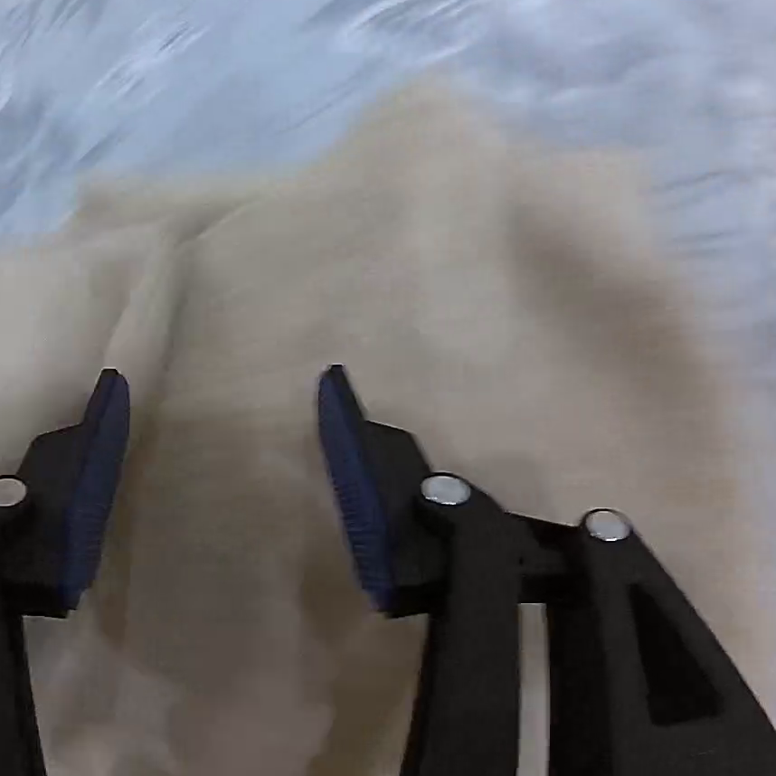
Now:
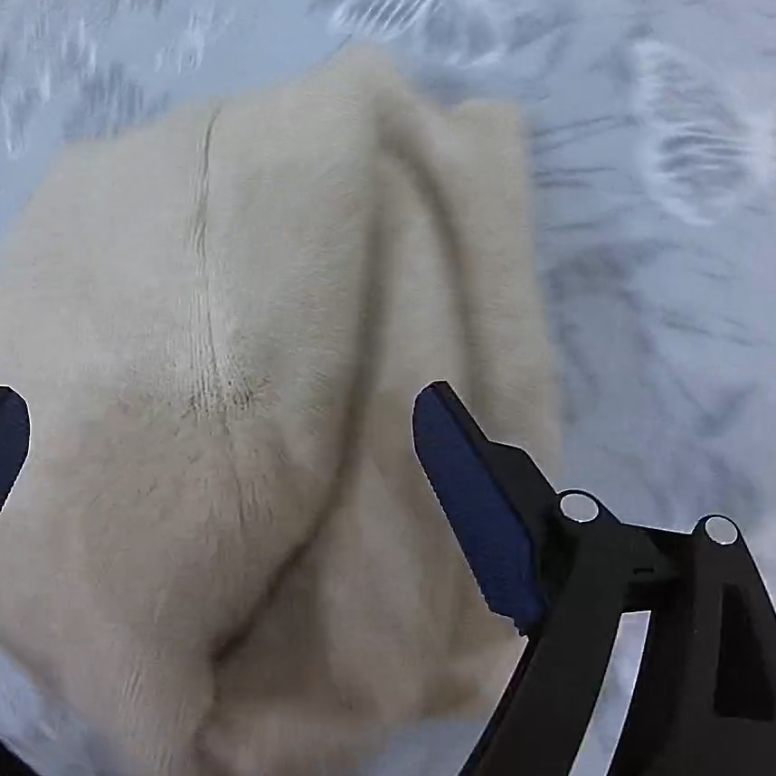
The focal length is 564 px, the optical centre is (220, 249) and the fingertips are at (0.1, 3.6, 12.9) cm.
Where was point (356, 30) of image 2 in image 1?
[380, 50]
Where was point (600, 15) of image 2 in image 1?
[680, 44]
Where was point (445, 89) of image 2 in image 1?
[519, 126]
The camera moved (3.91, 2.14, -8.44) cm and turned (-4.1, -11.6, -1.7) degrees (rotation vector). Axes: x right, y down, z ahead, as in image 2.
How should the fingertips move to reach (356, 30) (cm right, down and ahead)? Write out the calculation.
In image 1: (380, 50)
Lens distortion: large, but it mostly cancels out here
Without the rotation = (380, 50) rotated by (4.1, 11.6, 1.7) degrees = (527, -9)
Shift in x = 527 − 356 = 171 px
Pixels from centre = 527 − 220 = 307 px
Depth = (focal length × move right − pixels from centre × move ahead) / shift = (564 × 3.91 − 307 × (-8.44)) / 171 = (2205.24 − (-2591.08)) / 171 = 4796.32 / 171 = 28.0 cm
Right of the camera ≈ 7.4 cm
Down from the camera ≈ -11.8 cm
From the fingertips = (right, down, depth) − fingertips = (7.4, -11.8, 28.0) − (0.1, 3.6, 12.9) = (7.3, -15.4, 15.1) cm
Between the fingers? no
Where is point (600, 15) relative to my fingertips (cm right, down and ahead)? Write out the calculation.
In image 1: (680, 44)
Lens distortion: too large to triangulate
Depth ≈ 18.8 cm
Right of the camera ≈ 16.6 cm
Down from the camera ≈ -10.2 cm
From the fingertips = (right, down, depth) − fingertips = (16.6, -10.2, 18.8) − (0.1, 3.6, 12.9) = (16.5, -13.8, 5.9) cm
Between the fingers? no
